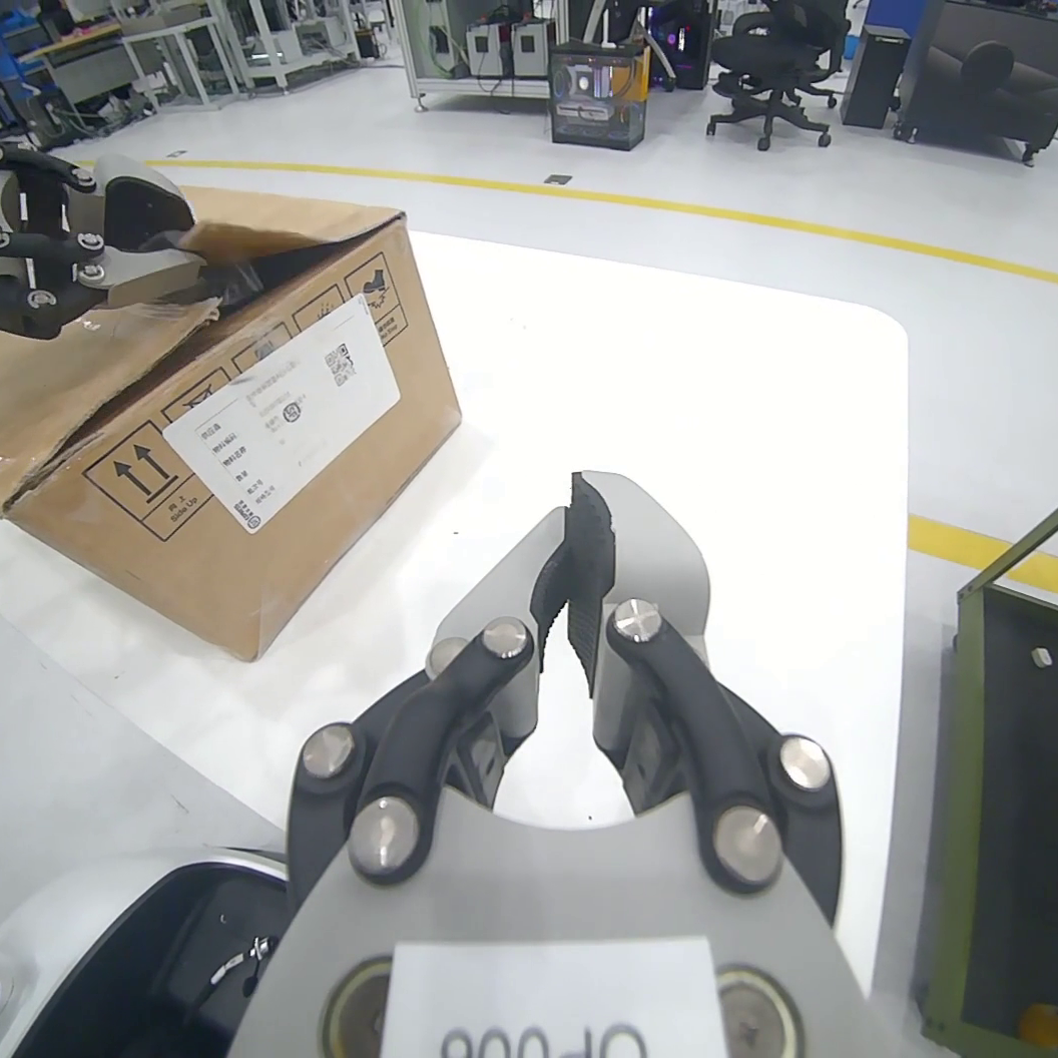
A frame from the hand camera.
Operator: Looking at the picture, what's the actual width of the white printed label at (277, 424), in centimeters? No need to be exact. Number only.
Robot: 7
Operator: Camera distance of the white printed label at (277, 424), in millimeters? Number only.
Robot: 255
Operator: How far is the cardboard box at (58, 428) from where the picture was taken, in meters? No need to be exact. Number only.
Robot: 0.18
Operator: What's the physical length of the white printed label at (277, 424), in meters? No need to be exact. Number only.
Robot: 0.13
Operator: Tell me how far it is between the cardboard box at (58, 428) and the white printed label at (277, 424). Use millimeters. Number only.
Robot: 89
